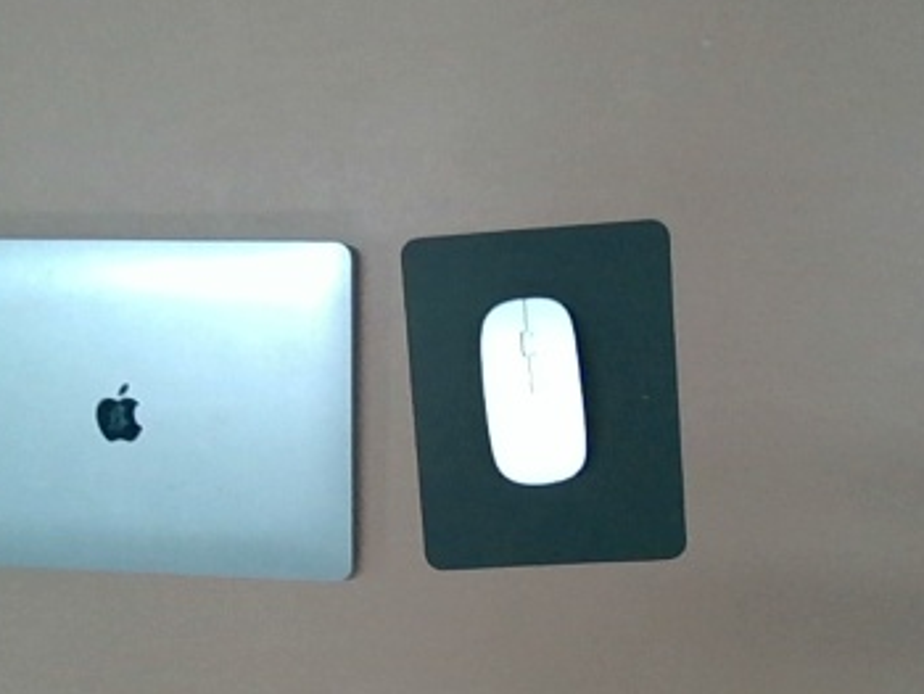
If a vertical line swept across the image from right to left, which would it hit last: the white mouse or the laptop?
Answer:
the laptop
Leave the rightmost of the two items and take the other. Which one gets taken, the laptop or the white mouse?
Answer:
the laptop
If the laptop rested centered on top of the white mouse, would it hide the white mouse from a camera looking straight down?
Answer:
yes
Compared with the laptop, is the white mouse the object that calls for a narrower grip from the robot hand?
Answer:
yes
